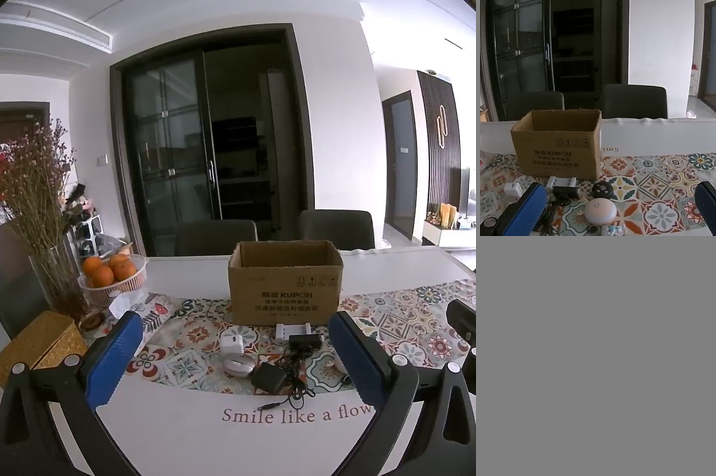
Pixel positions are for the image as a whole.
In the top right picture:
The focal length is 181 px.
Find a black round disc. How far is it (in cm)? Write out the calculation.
Position in the image: (603, 189)
Edge pixels: (591, 188), (613, 190)
Size in the image = sqrt((613 - 591)**2 + (190 - 188)**2) = 22 px
Real size ~ 5.4 cm
Depth = focal length * real size / size in the image = 181 * 5.4 / 22 = 44.4 cm
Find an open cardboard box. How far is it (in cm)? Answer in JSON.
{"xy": [558, 156], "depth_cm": 43.4}
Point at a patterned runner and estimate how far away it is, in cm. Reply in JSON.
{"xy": [661, 193], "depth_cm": 43.8}
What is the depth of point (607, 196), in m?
0.409
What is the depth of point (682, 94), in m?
1.664
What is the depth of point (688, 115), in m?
1.972
